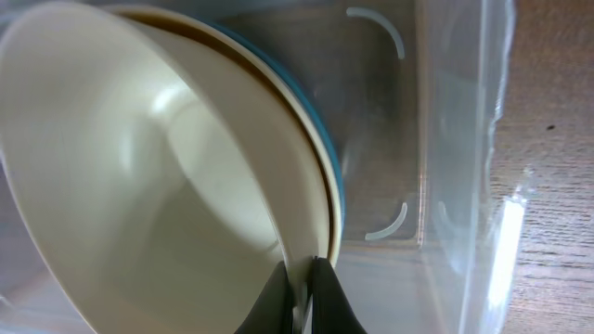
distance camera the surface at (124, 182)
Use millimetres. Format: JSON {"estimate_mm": 185}
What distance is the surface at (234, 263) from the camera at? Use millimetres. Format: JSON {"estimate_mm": 181}
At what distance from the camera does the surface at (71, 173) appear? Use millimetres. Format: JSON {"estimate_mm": 169}
